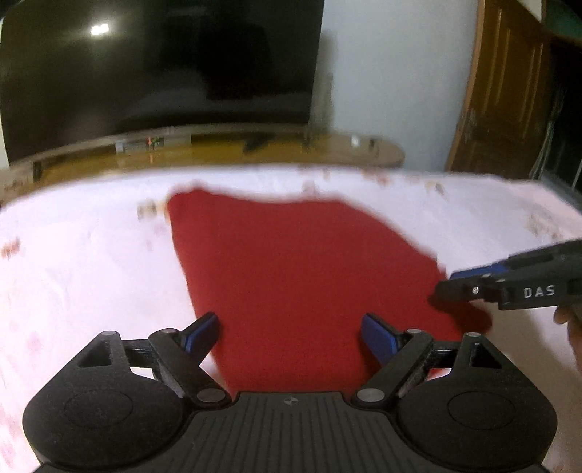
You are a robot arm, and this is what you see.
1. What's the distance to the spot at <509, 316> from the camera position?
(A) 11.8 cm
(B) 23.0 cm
(B) 23.0 cm
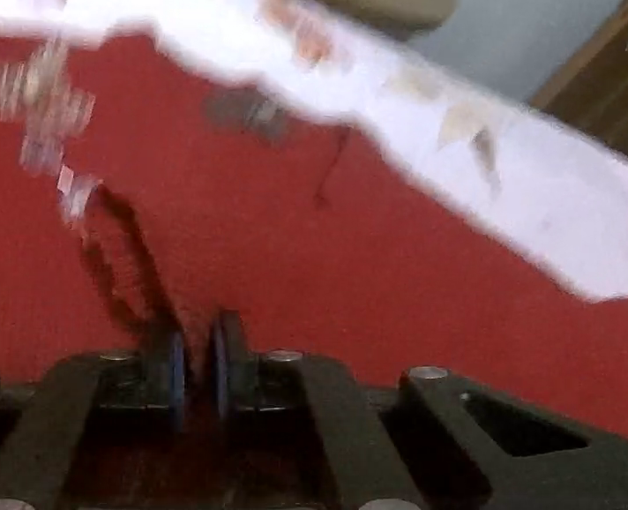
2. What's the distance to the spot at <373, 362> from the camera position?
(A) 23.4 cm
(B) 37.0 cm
(A) 23.4 cm
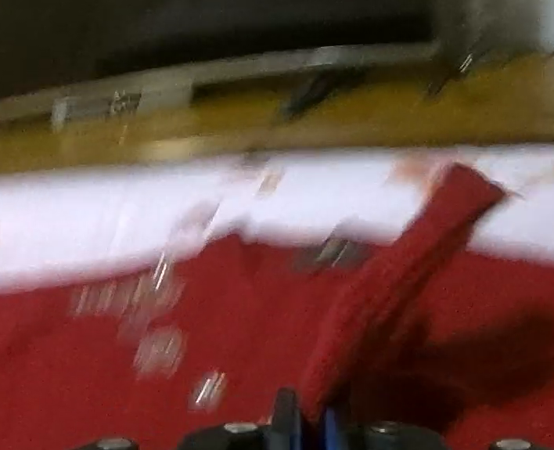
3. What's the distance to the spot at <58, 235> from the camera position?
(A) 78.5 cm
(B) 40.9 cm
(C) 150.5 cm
(B) 40.9 cm
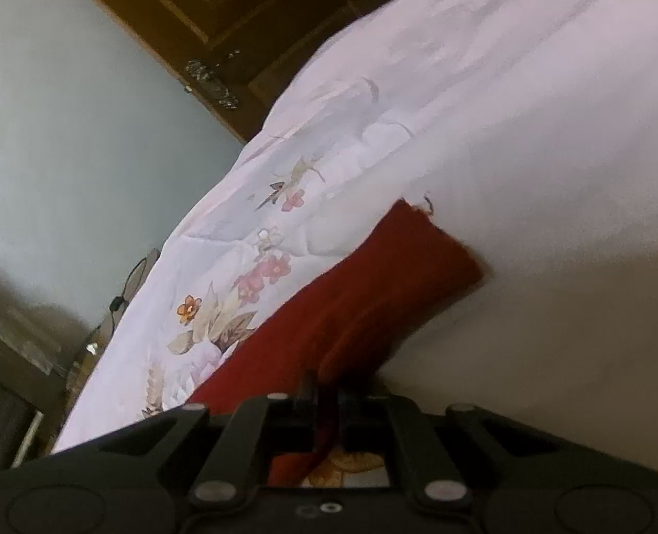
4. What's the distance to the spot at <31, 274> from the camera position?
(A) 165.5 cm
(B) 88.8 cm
(B) 88.8 cm
